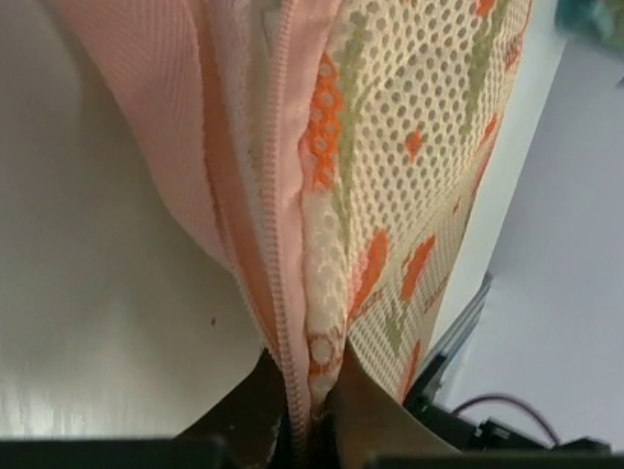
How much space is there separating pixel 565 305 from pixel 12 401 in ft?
2.459

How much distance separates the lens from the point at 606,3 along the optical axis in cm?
50.7

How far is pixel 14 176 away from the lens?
0.108m

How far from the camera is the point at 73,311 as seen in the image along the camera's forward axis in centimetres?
13.3

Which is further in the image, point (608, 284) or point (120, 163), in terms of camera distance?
point (608, 284)

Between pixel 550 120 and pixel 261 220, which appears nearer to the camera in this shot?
pixel 261 220

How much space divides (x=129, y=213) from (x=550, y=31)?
490 mm

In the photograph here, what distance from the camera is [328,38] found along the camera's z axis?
0.103 metres

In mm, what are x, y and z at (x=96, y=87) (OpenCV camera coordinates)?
(-42, -29, 117)

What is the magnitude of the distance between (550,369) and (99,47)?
0.806m

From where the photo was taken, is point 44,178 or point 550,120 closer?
point 44,178

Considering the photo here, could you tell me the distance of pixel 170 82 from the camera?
0.109 meters

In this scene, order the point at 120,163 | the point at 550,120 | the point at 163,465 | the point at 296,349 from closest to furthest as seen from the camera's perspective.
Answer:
the point at 163,465
the point at 296,349
the point at 120,163
the point at 550,120

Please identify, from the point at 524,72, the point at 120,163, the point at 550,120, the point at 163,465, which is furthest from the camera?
the point at 550,120

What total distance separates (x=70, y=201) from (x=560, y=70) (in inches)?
26.92

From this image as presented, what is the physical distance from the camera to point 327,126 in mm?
106

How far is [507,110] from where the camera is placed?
1.593 ft

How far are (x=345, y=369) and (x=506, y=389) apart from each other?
800mm

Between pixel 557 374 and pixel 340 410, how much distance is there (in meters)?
0.790

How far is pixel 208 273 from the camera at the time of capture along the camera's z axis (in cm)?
17.7

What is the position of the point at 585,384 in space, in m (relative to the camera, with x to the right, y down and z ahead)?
(0.362, 0.199, 0.773)

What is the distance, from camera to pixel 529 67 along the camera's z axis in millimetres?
496

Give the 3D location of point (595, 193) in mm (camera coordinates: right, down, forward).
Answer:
(339, -49, 707)
